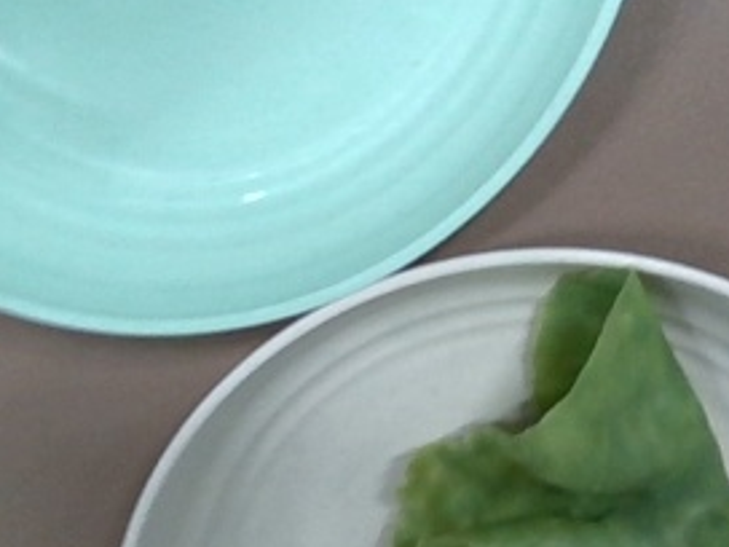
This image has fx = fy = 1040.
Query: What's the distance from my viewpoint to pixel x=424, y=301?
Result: Seen from the camera, pixel x=424, y=301 lies at a depth of 8.4 in.
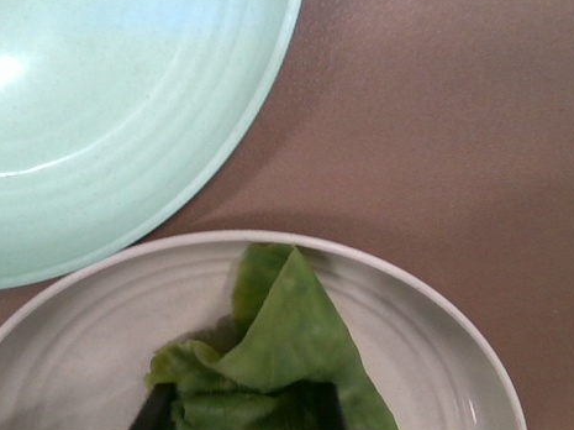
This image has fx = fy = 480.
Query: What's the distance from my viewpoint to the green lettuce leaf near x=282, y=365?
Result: Seen from the camera, the green lettuce leaf near x=282, y=365 lies at a depth of 5.5 in.
